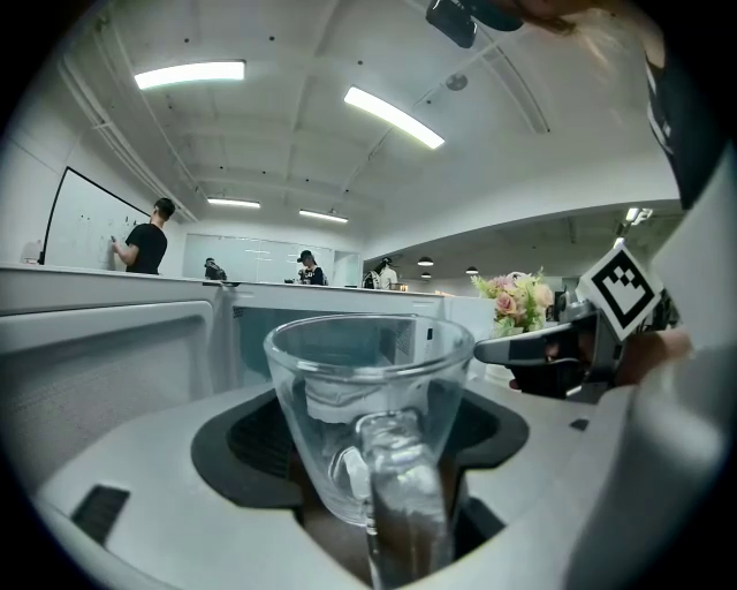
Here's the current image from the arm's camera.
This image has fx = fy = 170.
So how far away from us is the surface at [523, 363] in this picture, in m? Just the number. 0.12
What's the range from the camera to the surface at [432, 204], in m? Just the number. 3.23
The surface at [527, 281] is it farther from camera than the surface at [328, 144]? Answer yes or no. no
